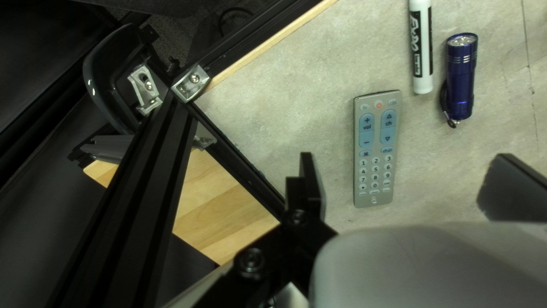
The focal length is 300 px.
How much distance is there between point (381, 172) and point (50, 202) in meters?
0.522

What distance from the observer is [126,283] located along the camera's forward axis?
0.464 feet

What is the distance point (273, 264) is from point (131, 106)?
25.8 cm

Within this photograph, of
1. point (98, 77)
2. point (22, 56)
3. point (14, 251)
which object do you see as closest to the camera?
point (98, 77)

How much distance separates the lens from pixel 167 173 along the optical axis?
21.1cm

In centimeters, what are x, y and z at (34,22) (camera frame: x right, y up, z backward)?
(-57.3, 31.7, -72.8)

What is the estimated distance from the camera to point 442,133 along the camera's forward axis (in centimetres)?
36.1

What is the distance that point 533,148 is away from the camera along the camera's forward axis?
39.1cm

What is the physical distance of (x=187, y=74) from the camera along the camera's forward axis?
0.280 meters

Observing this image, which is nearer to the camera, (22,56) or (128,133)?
(128,133)

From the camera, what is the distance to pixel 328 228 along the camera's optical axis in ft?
0.331

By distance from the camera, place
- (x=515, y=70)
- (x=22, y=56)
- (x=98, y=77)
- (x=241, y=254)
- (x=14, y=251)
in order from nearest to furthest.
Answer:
1. (x=241, y=254)
2. (x=98, y=77)
3. (x=515, y=70)
4. (x=14, y=251)
5. (x=22, y=56)

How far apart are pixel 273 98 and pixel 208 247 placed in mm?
256

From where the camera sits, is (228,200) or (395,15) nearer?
(395,15)

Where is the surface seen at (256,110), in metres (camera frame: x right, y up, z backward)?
(-0.018, 0.046, -0.318)

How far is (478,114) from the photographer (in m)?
0.349

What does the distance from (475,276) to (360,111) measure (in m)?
0.254

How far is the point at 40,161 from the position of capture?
539 mm

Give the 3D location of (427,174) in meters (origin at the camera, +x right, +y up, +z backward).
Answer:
(0.202, -0.026, -0.400)

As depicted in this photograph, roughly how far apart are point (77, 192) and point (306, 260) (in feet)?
1.881

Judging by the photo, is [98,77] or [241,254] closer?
[241,254]

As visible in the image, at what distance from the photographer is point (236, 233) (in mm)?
435

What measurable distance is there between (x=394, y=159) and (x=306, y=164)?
0.245 meters
